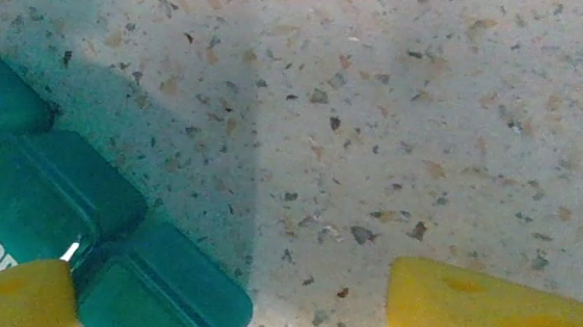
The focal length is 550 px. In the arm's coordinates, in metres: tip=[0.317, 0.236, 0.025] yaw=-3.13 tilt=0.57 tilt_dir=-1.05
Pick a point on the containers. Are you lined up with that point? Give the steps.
Containers: pixel (93, 260)
Going straight down, the gripper lands at: (253, 260)
Offset right in the image: about -0.025 m
Offset up in the image: about 0.003 m
Image right, in the arm's axes = (cos(yaw), sin(yaw)) = (cos(-3.13), sin(-3.13)) = (-1.000, -0.012)
Image up, in the arm's axes = (-sin(yaw), cos(yaw)) = (0.012, -1.000)
Move = offset right * image right + offset up * image up = -0.025 * (-1.000, -0.012) + 0.003 * (0.012, -1.000) = (0.025, -0.003) m
Target = tip + move = (0.317, 0.236) + (0.025, -0.003) = (0.342, 0.233) m
Length of the move = sqrt(0.025^2 + (-0.003)^2) = 0.025 m
Lined up (within 0.02 m)? 0.025 >= 0.02, so no
